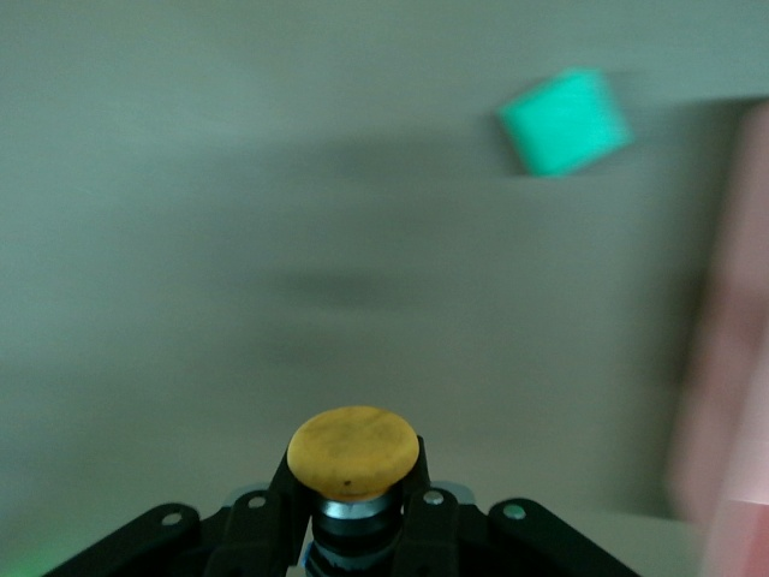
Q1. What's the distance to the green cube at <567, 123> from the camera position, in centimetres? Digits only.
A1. 26.9

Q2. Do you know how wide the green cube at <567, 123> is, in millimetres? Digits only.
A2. 52

